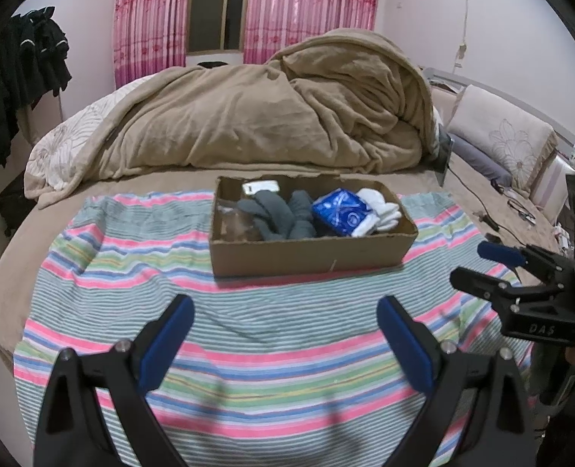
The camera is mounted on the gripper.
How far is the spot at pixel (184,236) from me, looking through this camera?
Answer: 307 mm
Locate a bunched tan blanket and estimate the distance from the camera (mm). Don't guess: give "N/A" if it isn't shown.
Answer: (285,114), 482 mm
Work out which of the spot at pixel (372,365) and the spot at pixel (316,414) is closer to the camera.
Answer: the spot at pixel (316,414)
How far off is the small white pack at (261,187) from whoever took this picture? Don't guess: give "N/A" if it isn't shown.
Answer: 288 mm
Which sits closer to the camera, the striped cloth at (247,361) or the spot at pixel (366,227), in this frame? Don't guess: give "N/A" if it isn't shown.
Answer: the striped cloth at (247,361)
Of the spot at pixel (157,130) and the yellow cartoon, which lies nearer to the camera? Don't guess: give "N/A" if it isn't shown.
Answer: N/A
